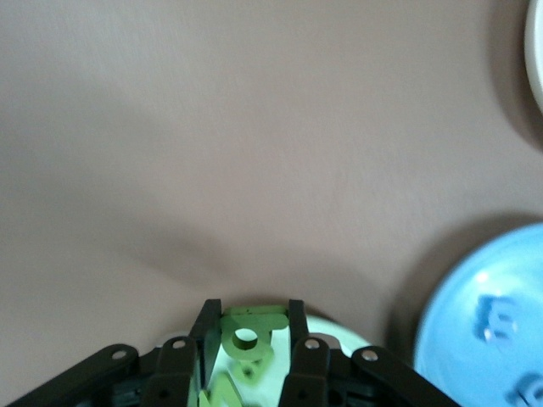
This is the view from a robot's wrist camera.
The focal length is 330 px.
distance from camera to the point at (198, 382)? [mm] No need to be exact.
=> From the viewpoint of this photo, the point at (198, 382) is 118 millimetres away.
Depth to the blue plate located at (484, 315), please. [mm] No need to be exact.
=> The blue plate located at (484, 315) lies at roughly 244 millimetres from the camera.
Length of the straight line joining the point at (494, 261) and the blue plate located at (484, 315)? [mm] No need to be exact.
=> The estimated distance from the blue plate located at (484, 315) to the point at (494, 261) is 42 millimetres.
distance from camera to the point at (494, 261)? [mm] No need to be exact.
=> The scene depth at the point at (494, 261) is 237 millimetres.
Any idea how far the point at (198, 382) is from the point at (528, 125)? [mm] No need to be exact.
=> As the crow flies, the point at (198, 382) to the point at (528, 125) is 277 millimetres.
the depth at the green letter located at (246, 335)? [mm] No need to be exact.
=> From where the picture was taken, the green letter located at (246, 335) is about 162 millimetres away.
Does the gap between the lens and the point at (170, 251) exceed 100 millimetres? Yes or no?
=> yes
